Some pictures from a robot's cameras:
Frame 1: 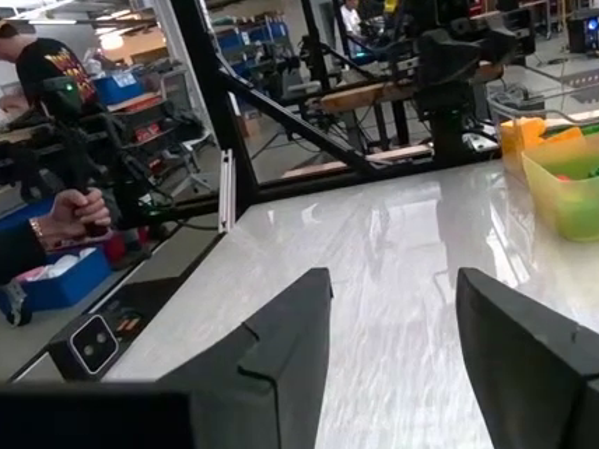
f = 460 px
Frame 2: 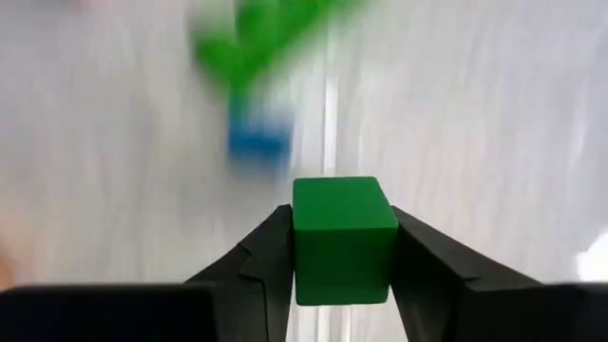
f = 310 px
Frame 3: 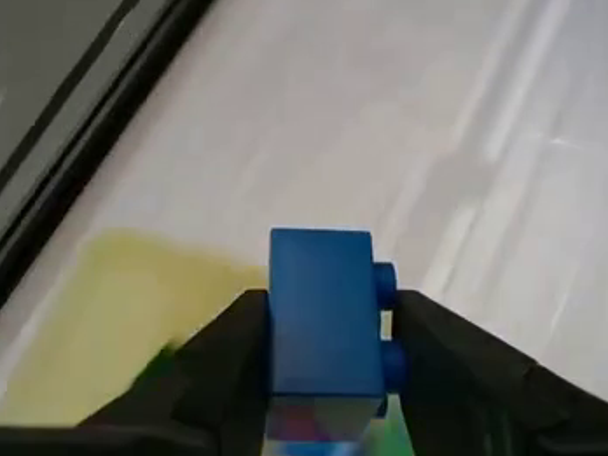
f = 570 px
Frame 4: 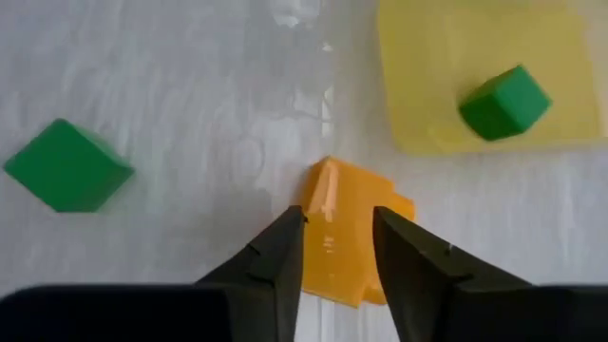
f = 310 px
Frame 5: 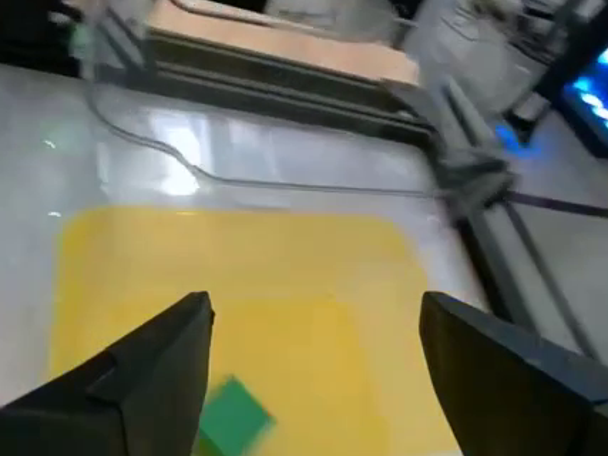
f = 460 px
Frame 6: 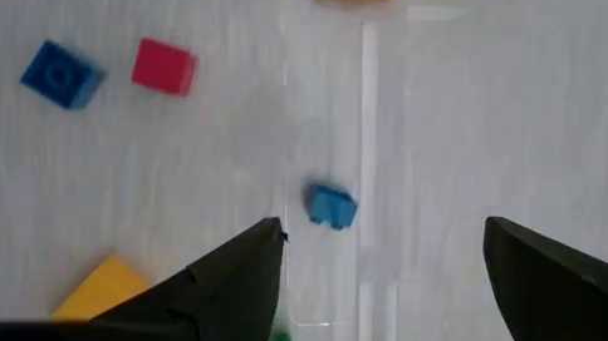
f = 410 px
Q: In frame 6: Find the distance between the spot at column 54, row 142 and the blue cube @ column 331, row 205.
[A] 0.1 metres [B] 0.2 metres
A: [B] 0.2 metres
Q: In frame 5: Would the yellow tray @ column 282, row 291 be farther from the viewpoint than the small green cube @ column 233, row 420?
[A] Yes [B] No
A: [A] Yes
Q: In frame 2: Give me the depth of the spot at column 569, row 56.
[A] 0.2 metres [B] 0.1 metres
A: [A] 0.2 metres
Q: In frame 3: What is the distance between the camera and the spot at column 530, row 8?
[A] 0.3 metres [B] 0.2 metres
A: [A] 0.3 metres
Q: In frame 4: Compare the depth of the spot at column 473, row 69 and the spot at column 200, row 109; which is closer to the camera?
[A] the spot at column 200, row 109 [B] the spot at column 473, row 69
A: [A] the spot at column 200, row 109
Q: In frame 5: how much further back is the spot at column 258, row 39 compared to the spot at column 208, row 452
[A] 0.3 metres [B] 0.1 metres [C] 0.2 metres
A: [A] 0.3 metres
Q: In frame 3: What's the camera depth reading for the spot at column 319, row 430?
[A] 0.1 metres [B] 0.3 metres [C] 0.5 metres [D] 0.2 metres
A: [A] 0.1 metres
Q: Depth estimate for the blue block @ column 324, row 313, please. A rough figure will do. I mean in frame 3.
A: 0.1 metres.
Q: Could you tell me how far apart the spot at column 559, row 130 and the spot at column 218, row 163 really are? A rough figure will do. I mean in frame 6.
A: 0.3 metres.
